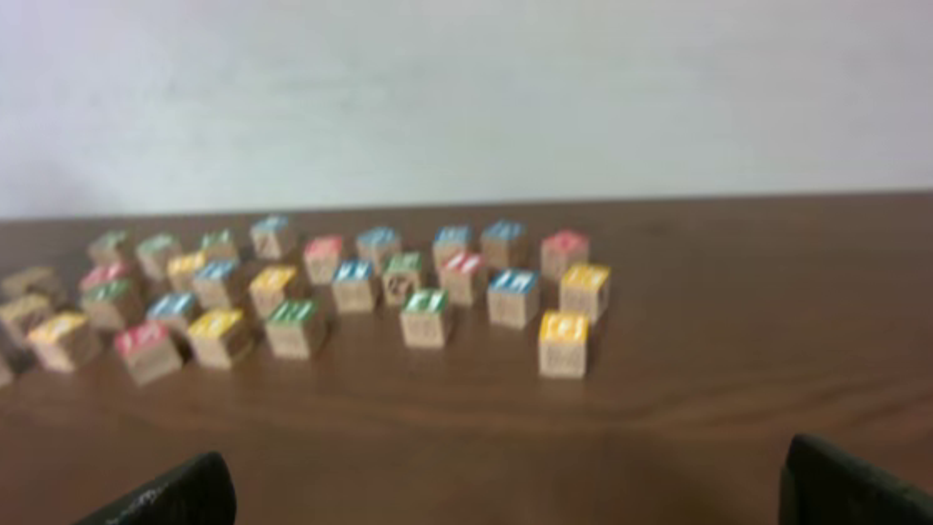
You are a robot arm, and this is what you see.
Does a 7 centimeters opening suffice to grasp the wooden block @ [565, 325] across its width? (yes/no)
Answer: yes
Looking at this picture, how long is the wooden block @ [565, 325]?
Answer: 4.3 centimeters
